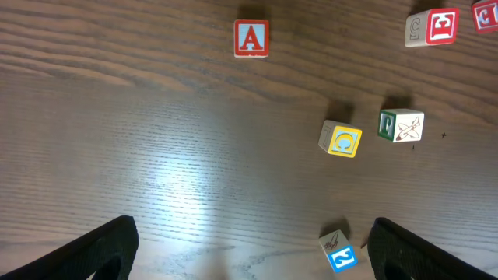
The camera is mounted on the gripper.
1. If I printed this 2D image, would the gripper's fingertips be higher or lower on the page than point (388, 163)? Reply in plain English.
The gripper's fingertips are lower in the 2D image.
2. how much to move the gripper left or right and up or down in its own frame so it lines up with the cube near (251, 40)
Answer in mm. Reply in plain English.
Go 1 mm to the right and 54 mm up.
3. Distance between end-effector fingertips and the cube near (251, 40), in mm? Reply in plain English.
Estimated at 173 mm.
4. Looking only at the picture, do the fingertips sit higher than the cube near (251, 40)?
No.
